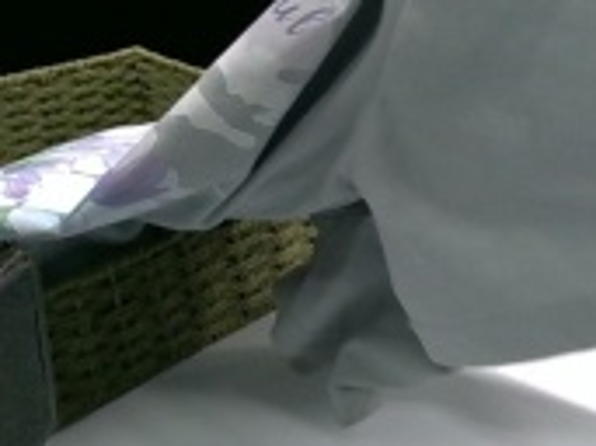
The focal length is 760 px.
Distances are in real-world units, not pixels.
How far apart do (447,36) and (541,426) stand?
19.1cm

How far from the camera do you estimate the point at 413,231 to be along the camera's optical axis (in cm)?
25.3

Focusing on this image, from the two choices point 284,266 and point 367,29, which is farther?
point 284,266

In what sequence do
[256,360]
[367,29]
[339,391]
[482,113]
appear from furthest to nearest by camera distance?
[256,360], [339,391], [367,29], [482,113]

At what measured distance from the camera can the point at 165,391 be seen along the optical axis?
1.281ft

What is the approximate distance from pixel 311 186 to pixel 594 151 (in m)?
0.102

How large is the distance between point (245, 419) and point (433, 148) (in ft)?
0.591

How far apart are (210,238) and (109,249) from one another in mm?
56

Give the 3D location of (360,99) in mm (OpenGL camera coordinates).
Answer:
(22, 42, -257)

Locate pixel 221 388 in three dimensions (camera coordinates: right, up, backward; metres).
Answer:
(-0.038, -0.084, -0.387)

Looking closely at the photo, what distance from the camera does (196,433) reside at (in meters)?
0.356

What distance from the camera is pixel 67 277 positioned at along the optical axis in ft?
1.167

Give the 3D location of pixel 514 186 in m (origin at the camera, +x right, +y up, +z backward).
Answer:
(0.068, 0.011, -0.232)

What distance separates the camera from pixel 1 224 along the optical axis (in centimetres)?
29.5

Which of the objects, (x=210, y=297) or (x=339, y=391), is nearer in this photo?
(x=339, y=391)

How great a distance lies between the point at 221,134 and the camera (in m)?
0.264

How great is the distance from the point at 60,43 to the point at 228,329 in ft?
3.805

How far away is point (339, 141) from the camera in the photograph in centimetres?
26.6

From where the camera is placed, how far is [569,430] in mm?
327

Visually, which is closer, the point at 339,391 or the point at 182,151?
the point at 182,151

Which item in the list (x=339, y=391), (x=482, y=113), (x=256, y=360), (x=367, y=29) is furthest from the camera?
(x=256, y=360)

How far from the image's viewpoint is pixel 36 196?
30.6 cm

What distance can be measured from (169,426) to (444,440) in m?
0.129
